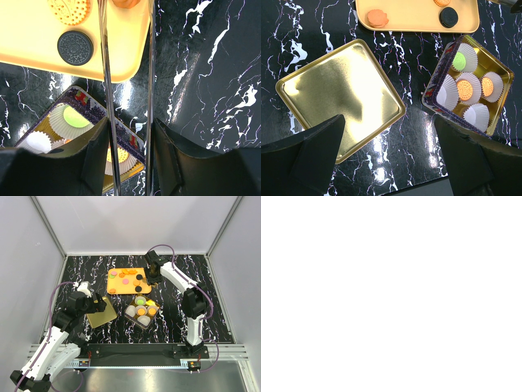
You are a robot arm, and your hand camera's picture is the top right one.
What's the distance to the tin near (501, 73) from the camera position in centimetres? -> Looks like 38.4 centimetres.
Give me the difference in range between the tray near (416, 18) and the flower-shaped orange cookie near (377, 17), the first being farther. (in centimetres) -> 4.6 centimetres behind.
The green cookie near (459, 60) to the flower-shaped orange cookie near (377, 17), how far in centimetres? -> Just about 20.9 centimetres.
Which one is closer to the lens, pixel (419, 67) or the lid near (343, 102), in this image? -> The closer one is the lid near (343, 102).
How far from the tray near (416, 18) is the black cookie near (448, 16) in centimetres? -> Around 8.1 centimetres.
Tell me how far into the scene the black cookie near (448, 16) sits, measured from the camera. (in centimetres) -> About 36.8 centimetres.
